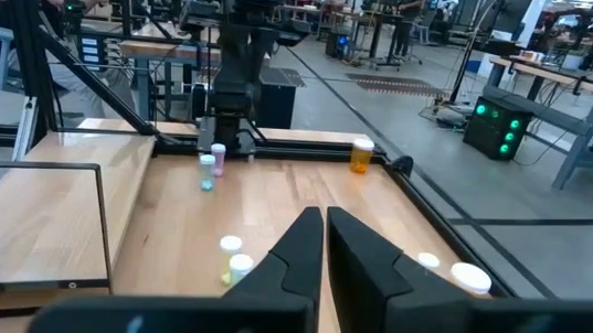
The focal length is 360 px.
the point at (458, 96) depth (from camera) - 5111 mm
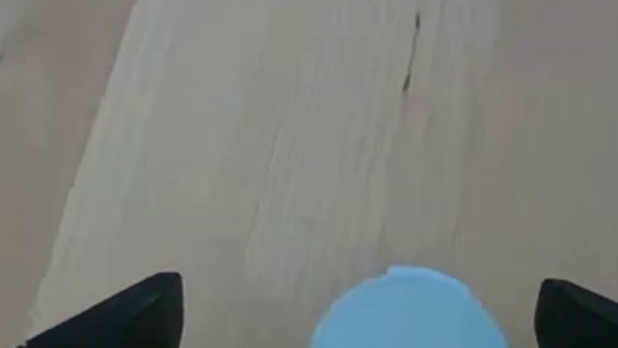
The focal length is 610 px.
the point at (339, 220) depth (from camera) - 145 mm
